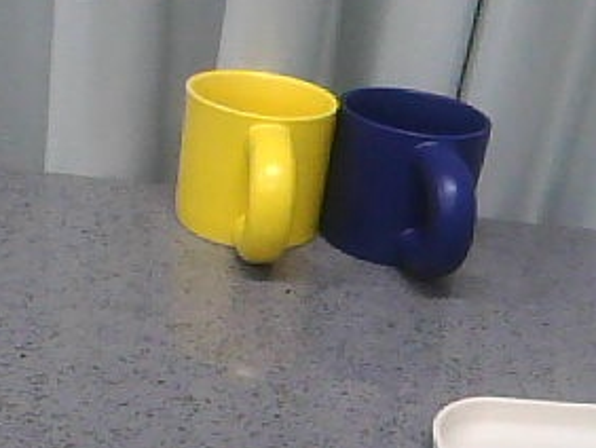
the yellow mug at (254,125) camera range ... 55.9 centimeters
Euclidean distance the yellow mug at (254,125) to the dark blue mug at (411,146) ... 8.6 centimeters
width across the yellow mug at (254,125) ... 8.1 centimeters
